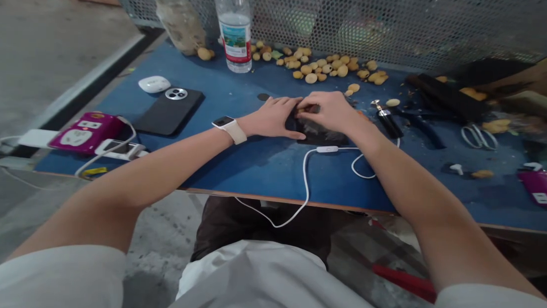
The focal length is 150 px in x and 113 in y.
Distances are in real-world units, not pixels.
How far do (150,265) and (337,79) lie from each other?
4.860ft

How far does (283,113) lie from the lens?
0.305 metres

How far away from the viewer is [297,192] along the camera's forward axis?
0.926 ft

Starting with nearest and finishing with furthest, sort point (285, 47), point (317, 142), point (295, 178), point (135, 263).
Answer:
point (295, 178), point (317, 142), point (285, 47), point (135, 263)

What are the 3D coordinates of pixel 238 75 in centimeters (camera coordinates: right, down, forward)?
(-9.4, -27.5, 41.9)

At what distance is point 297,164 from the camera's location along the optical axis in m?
0.305

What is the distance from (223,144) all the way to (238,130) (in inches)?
1.64

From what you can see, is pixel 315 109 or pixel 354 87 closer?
pixel 315 109

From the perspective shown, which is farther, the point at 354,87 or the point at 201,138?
the point at 354,87

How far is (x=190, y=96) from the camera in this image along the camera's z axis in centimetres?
35.7

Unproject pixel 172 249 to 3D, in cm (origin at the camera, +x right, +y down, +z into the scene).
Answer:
(-59.9, 75.2, 90.7)

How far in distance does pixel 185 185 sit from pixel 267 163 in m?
0.155

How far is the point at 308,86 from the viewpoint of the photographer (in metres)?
0.427

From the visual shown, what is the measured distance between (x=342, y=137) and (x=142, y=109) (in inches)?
17.32

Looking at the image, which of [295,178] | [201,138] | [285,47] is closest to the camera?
[201,138]

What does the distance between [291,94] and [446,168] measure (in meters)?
0.425

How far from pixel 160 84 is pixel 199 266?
592 mm

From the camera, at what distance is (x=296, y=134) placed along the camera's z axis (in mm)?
324

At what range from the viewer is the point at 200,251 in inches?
16.91

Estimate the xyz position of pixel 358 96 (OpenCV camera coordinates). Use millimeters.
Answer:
(231, -207, 425)

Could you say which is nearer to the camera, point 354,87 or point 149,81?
point 149,81

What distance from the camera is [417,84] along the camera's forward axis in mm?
444

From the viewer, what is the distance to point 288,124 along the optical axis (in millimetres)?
356
